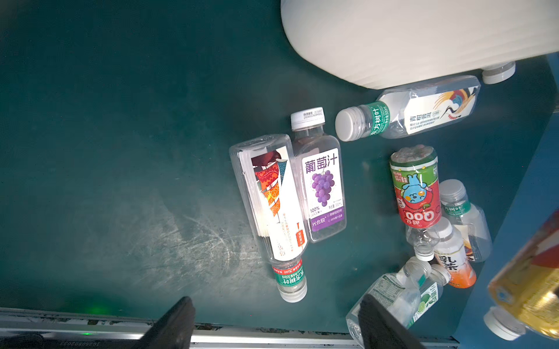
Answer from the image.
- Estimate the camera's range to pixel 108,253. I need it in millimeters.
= 207
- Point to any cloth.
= No cloth in this image
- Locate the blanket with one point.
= Not in this picture
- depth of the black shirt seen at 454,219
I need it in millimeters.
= Can't see any black shirt
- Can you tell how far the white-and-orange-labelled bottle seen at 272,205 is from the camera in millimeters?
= 196
